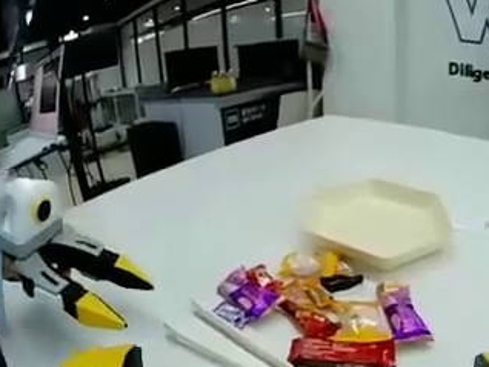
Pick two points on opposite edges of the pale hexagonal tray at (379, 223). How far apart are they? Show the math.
Real span ≈ 20.2 cm
Edge pixels: (306, 224), (451, 224)
Apparent span = 451 - 306 = 145 px
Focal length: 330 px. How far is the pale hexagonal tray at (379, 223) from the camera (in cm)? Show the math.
Distance from the camera = focal length × real span / apparent span = 330 × 20.2 / 145 = 46.0 cm
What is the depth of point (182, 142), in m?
2.577
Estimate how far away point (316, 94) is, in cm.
272.9
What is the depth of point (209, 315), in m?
0.316
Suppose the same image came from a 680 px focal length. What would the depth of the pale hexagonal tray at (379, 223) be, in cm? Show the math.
Distance from the camera = focal length × real span / apparent span = 680 × 20.2 / 145 = 94.7 cm
